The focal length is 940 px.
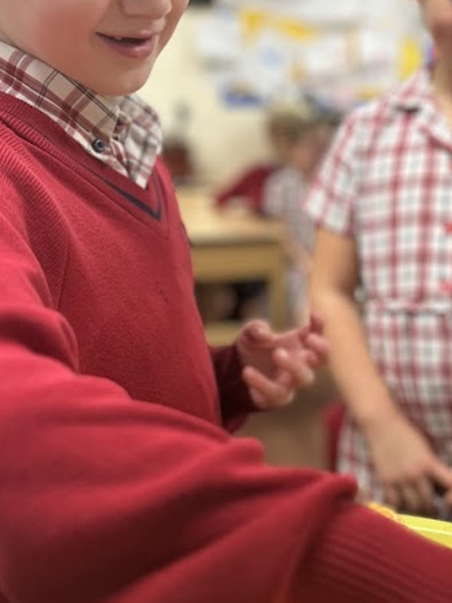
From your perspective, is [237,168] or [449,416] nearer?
[449,416]

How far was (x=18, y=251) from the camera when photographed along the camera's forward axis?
0.50 meters

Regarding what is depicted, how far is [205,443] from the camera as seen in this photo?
16.9 inches

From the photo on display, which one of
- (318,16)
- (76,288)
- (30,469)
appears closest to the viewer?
(30,469)

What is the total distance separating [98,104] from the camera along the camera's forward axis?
0.66 m

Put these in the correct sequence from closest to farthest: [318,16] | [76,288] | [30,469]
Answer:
1. [30,469]
2. [76,288]
3. [318,16]

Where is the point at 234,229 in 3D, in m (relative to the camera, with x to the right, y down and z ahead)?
(0.03, -0.26, 3.39)

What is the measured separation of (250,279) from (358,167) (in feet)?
8.27

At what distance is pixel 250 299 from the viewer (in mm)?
4006

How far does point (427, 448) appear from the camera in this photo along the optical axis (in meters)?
1.14

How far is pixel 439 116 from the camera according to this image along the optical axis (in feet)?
3.83

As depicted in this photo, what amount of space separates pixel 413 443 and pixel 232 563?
76cm

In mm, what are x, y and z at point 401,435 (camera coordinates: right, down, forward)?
(214, 163, 1126)

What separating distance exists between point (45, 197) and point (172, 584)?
271 millimetres

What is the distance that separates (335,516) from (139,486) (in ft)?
0.31

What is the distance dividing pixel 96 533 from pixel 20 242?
18cm

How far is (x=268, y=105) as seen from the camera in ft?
18.4

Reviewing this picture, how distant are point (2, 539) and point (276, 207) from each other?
347 centimetres

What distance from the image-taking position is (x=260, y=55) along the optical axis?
5479 mm

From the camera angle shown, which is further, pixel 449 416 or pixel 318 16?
pixel 318 16

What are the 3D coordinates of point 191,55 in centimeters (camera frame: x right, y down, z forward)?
(-19, -143, 553)

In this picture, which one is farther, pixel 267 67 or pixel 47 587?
pixel 267 67

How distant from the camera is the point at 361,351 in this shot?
1.19 meters
